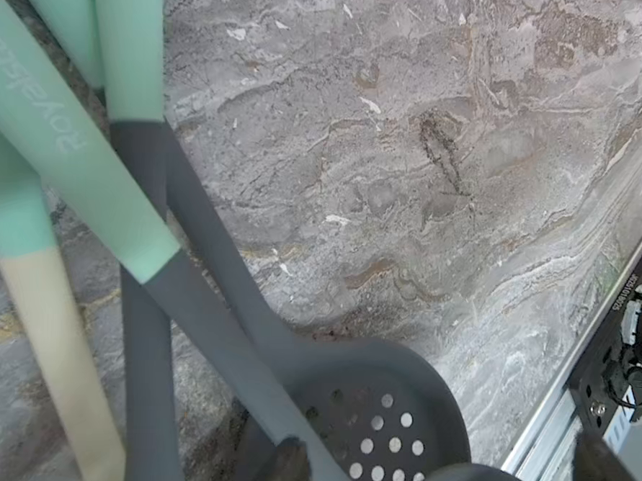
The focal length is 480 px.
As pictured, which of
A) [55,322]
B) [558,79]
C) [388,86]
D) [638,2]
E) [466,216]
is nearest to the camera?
[55,322]

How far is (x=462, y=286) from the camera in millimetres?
281

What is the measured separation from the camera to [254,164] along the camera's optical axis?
8.30 inches

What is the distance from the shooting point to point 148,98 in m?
0.16

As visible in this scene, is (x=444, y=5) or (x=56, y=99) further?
(x=444, y=5)

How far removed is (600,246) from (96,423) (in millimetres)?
342

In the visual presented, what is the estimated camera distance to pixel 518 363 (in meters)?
0.32

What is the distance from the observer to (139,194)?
152 millimetres

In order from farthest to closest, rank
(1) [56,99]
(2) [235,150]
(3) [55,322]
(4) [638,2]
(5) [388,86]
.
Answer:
1. (4) [638,2]
2. (5) [388,86]
3. (2) [235,150]
4. (3) [55,322]
5. (1) [56,99]

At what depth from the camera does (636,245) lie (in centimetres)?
38.8

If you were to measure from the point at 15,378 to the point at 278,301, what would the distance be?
0.283ft

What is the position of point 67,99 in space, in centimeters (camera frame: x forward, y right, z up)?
(14.2, -6.3, 3.5)

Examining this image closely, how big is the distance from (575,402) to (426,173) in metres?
0.23

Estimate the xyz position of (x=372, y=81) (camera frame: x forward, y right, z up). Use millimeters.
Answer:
(231, 25, 73)

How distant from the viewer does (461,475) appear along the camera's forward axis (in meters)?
0.21

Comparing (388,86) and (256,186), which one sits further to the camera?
(388,86)

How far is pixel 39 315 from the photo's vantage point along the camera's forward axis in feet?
0.59

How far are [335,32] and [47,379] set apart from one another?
0.16 m

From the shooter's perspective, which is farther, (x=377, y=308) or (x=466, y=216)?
(x=466, y=216)

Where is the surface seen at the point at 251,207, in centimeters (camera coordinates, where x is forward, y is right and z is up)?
(21.3, -2.6, 1.4)

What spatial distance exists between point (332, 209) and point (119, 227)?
0.333 ft

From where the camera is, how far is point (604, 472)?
7.6cm

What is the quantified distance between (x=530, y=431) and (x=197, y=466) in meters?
0.23
